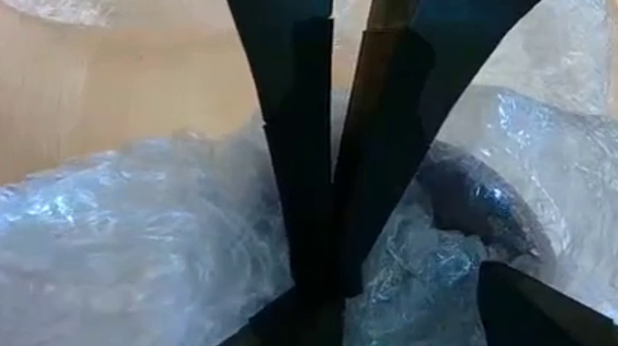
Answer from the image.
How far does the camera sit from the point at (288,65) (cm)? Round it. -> Close to 9 cm.
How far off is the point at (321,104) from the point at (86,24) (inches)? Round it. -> ~9 in
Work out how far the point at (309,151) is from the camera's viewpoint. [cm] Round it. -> Depth: 9 cm.
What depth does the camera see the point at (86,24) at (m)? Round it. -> Approximately 0.27 m.
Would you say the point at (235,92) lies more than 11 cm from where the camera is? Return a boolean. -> True
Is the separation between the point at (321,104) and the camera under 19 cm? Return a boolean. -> True
